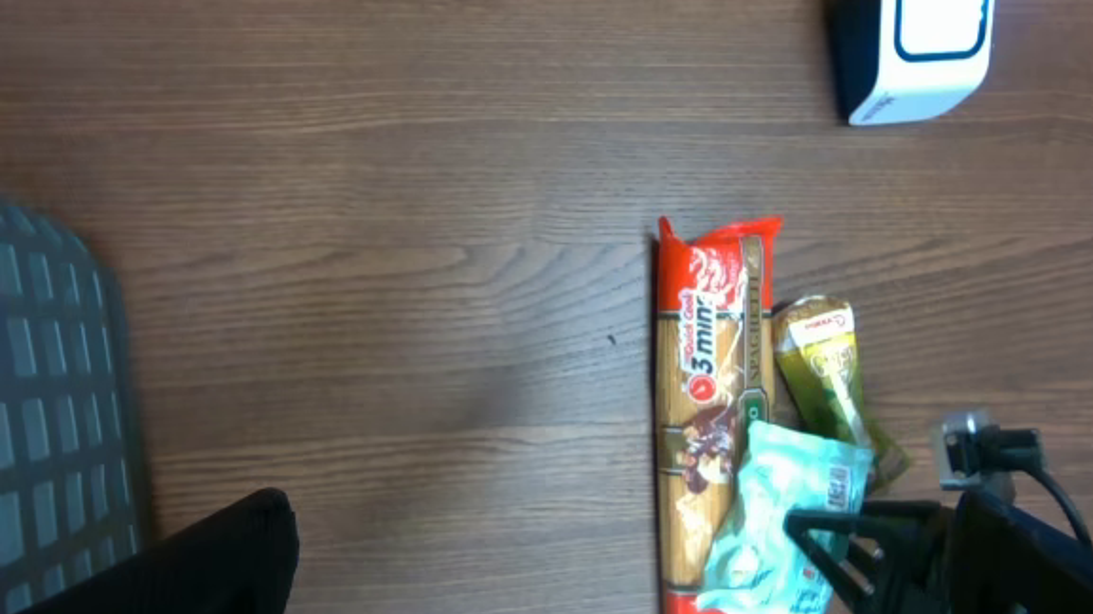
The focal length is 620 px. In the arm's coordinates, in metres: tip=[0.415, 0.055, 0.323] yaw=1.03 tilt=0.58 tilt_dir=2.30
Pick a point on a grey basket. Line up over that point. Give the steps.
Grey basket: at (72, 476)
Where the gripper would land: (511, 402)
Error right in the image ≈ -0.208 m
Error up in the image ≈ -0.031 m
Image right, in the arm's axes = (cos(yaw), sin(yaw)) = (cos(1.03), sin(1.03)) = (0.515, 0.857)
Image up, in the arm's axes = (-sin(yaw), cos(yaw)) = (-0.857, 0.515)
Move = error right × image right + error up × image up = -0.208 × (0.515, 0.857) + (-0.031) × (-0.857, 0.515) = (-0.081, -0.194) m
Goal = tip + move = (0.415, 0.055) + (-0.081, -0.194) = (0.334, -0.139) m
Length of the move = √((-0.081)² + (-0.194)²) = 0.210 m
Lined up before moving (within 0.02 m)? 0.210 ≥ 0.02, so no
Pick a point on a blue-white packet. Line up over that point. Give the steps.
Blue-white packet: at (802, 469)
Where the gripper would land: (511, 402)
Error right in the image ≈ 0.178 m
Error up in the image ≈ -0.038 m
Image right, in the arm's axes = (cos(yaw), sin(yaw)) = (cos(1.03), sin(1.03)) = (0.515, 0.857)
Image up, in the arm's axes = (-sin(yaw), cos(yaw)) = (-0.857, 0.515)
Move = error right × image right + error up × image up = 0.178 × (0.515, 0.857) + (-0.038) × (-0.857, 0.515) = (0.124, 0.133) m
Goal = tip + move = (0.415, 0.055) + (0.124, 0.133) = (0.539, 0.188) m
Length of the move = √(0.124² + 0.133²) = 0.182 m
Lined up before moving (within 0.02 m)? 0.182 ≥ 0.02, so no
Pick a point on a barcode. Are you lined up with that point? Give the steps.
Barcode: at (840, 474)
Where the gripper would land: (511, 402)
Error right in the image ≈ 0.203 m
Error up in the image ≈ -0.041 m
Image right, in the arm's axes = (cos(yaw), sin(yaw)) = (cos(1.03), sin(1.03)) = (0.515, 0.857)
Image up, in the arm's axes = (-sin(yaw), cos(yaw)) = (-0.857, 0.515)
Move = error right × image right + error up × image up = 0.203 × (0.515, 0.857) + (-0.041) × (-0.857, 0.515) = (0.140, 0.153) m
Goal = tip + move = (0.415, 0.055) + (0.140, 0.153) = (0.555, 0.208) m
Length of the move = √(0.140² + 0.153²) = 0.207 m
Lined up (within 0.02 m)? 0.207 ≥ 0.02, so no
